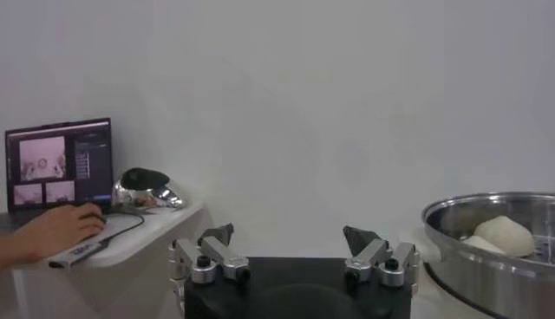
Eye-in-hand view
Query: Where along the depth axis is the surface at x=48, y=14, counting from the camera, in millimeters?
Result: 835
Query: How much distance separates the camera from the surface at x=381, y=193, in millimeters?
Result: 711
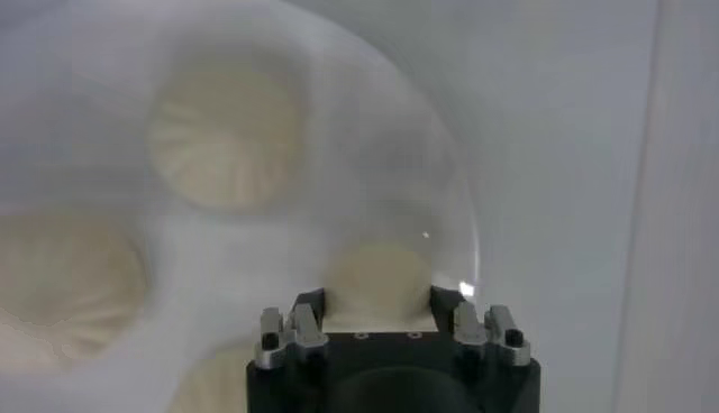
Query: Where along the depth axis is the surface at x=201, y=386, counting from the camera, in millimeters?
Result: 221
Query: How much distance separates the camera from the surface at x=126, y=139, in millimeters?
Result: 199
